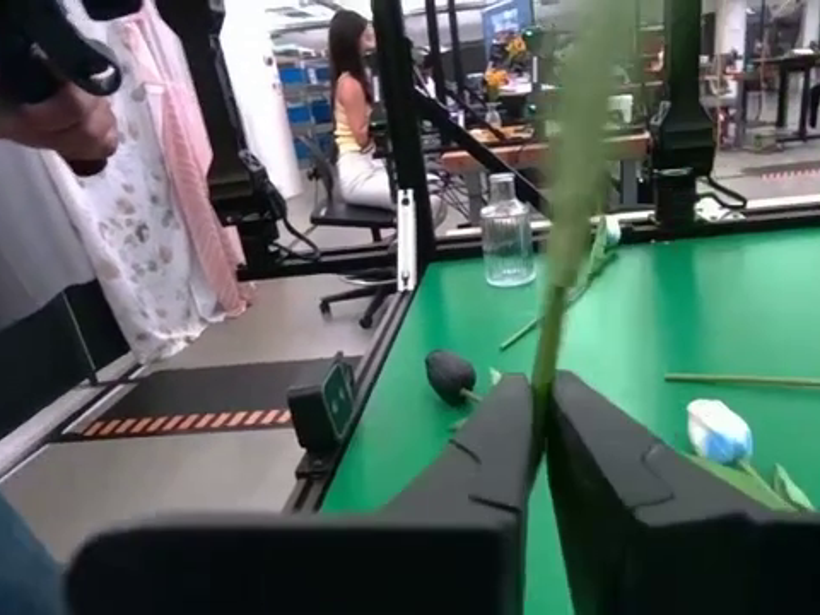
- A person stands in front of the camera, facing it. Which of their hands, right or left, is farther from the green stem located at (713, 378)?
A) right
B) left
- A) right
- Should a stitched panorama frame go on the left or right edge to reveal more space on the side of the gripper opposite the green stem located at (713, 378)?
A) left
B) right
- A) left
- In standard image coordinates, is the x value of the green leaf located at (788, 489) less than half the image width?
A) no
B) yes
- A) no
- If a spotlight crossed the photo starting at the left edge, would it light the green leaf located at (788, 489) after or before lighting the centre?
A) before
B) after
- B) after
